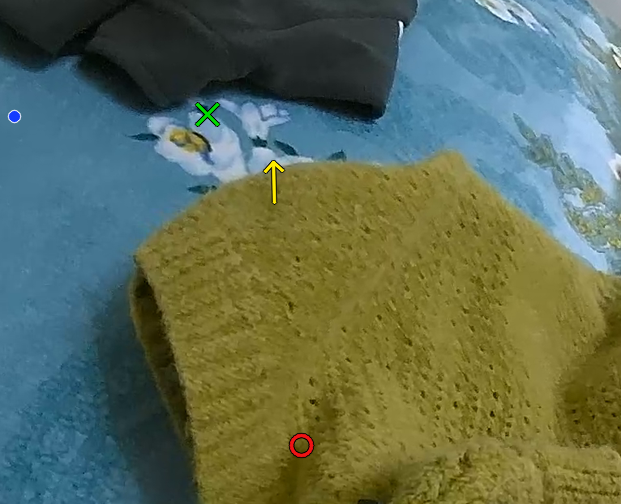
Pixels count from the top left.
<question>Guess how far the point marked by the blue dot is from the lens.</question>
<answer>25.6 cm</answer>
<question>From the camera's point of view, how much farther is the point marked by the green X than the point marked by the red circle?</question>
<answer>17.7 cm</answer>
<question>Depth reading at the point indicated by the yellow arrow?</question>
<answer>30.5 cm</answer>
